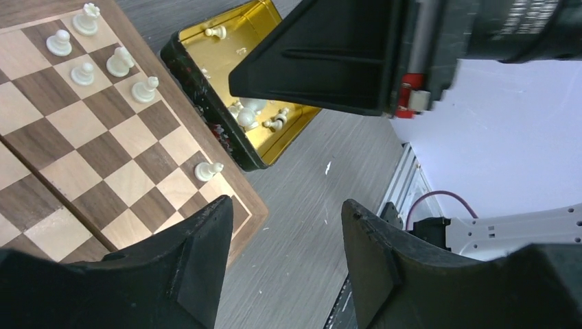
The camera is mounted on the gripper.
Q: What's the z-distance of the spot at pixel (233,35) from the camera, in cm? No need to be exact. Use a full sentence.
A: The camera depth at the spot at pixel (233,35) is 40 cm.
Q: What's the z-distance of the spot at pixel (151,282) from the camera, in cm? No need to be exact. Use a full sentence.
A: The camera depth at the spot at pixel (151,282) is 6 cm.
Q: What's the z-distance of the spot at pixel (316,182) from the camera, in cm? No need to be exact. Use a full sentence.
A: The camera depth at the spot at pixel (316,182) is 47 cm.
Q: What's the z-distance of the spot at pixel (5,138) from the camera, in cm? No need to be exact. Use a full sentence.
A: The camera depth at the spot at pixel (5,138) is 20 cm.
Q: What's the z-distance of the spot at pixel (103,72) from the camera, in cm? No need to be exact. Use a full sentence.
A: The camera depth at the spot at pixel (103,72) is 26 cm.
